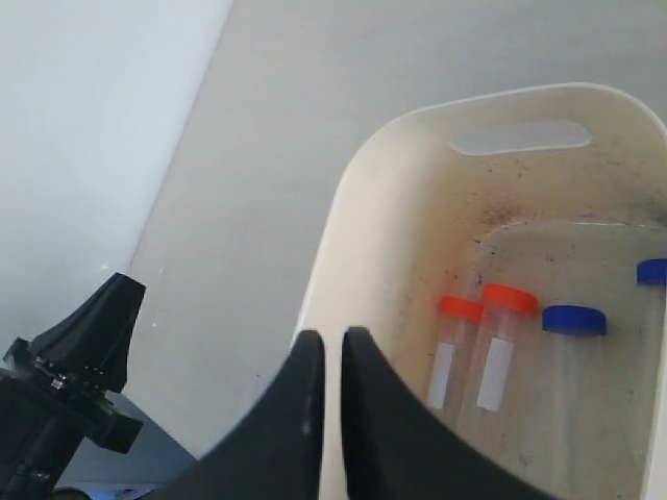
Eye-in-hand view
Between pixel 92,41 and pixel 601,298, the lens is nearest to pixel 601,298.
The camera is separated from pixel 74,21 by 709 millimeters.
Relative to the camera, pixel 486,88 sits at a depth of 449 millimeters.
In the comparison between pixel 183,422 and pixel 378,285, the closer to the camera is pixel 378,285.
From where the picture was taken, pixel 322,165 is about 569 millimeters away.
Straight-line distance, pixel 183,422 to pixel 486,88: 456 millimeters.
